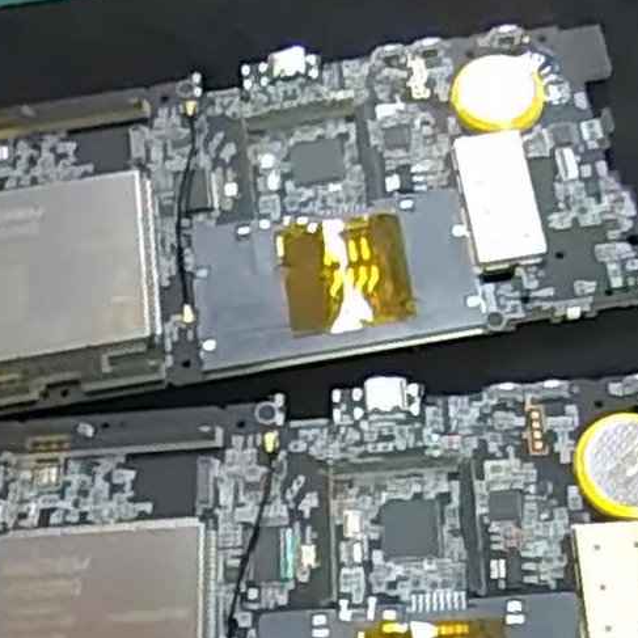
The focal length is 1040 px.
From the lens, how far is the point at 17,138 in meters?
0.24

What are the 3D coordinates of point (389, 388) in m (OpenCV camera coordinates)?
(0.014, 0.014, 0.203)

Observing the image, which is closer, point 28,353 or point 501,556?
point 501,556

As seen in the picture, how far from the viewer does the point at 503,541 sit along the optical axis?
0.19 metres

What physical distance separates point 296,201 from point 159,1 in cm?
7.0

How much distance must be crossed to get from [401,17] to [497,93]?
0.03 m

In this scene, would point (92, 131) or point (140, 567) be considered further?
point (92, 131)

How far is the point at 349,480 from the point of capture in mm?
199

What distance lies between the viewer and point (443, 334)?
0.21 meters

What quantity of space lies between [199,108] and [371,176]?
43 mm

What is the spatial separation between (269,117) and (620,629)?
12.9 cm

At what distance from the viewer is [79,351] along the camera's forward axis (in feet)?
0.70

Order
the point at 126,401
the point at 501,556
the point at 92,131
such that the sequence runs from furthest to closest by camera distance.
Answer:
the point at 92,131 > the point at 126,401 > the point at 501,556

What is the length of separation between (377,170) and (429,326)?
0.04 m

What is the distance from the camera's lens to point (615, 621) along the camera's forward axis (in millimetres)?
179

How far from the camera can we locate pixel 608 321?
20.8cm

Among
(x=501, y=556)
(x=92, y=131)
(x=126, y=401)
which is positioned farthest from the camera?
(x=92, y=131)

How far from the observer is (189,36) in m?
0.25

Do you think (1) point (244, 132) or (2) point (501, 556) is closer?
(2) point (501, 556)

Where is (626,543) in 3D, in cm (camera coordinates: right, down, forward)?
(5.5, 4.0, 18.5)

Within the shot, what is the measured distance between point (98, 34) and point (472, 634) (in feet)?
0.54

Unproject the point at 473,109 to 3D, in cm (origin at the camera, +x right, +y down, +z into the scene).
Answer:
(3.4, -4.6, 22.7)

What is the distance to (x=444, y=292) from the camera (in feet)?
0.69
